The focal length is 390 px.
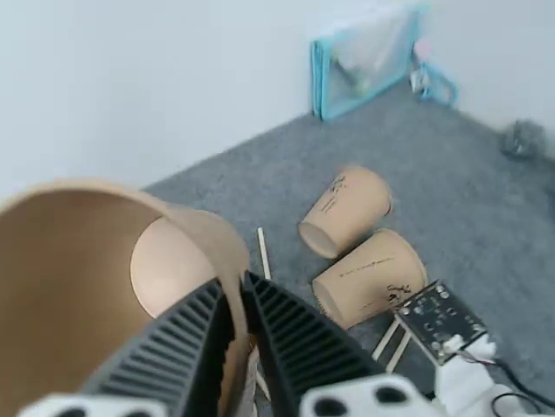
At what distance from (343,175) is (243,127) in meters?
0.210

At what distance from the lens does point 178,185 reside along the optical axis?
461mm

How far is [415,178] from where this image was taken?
0.466m

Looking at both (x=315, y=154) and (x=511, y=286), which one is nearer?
(x=511, y=286)

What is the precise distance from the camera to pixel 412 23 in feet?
1.946

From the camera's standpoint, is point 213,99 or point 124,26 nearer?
point 124,26

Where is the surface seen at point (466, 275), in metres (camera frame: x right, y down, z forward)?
(0.184, 0.066, 0.387)

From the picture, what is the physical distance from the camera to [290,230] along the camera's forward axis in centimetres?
42.5

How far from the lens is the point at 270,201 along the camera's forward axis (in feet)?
1.468

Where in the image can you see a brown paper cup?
[77, 279]

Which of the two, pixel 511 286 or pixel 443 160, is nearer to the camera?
pixel 511 286

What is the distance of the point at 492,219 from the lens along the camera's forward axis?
0.429m

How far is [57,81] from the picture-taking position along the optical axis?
15.37 inches

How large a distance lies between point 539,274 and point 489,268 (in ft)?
0.160

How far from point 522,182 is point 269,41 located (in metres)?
0.351

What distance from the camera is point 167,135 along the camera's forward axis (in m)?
0.502

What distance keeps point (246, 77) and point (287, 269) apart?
273mm

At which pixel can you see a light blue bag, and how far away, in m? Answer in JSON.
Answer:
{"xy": [365, 56], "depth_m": 0.574}

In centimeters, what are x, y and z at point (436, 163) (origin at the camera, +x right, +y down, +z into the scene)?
(19.3, -5.4, 48.0)
